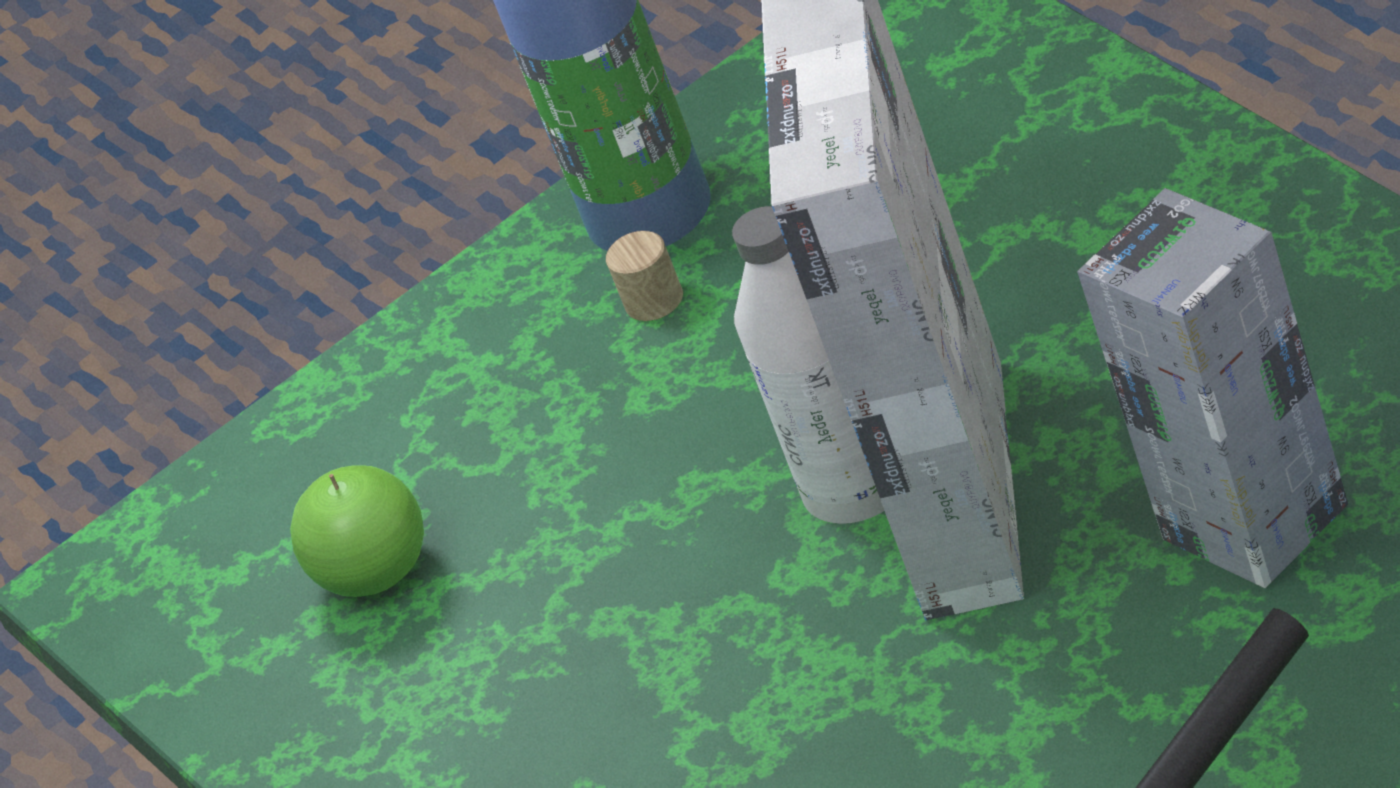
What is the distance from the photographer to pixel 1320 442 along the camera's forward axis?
8.474ft

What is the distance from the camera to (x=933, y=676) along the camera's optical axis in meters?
2.616

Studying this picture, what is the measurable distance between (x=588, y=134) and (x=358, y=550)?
0.291 metres

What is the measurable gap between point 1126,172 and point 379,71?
6.059ft

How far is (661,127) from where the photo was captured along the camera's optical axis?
288.3 centimetres

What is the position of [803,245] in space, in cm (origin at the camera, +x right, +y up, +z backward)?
(5.0, 7.2, -247.0)

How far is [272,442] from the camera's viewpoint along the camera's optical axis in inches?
114.18

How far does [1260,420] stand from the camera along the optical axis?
8.334 feet

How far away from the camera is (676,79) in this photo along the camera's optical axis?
4485 mm

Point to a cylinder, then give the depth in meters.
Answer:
(644,275), 2.858 meters

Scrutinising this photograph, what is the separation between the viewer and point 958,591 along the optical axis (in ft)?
8.635

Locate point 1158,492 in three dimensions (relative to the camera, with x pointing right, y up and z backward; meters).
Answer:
(0.236, -0.051, -2.607)

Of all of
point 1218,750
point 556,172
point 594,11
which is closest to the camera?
point 1218,750

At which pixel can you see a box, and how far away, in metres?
(1214, 385), 2.503 metres

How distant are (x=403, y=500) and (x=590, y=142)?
25.2 cm

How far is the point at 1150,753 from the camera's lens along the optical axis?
2534 millimetres

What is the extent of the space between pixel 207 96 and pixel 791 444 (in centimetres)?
206.3

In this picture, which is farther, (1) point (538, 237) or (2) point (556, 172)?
(2) point (556, 172)

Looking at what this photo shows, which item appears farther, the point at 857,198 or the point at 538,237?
the point at 538,237
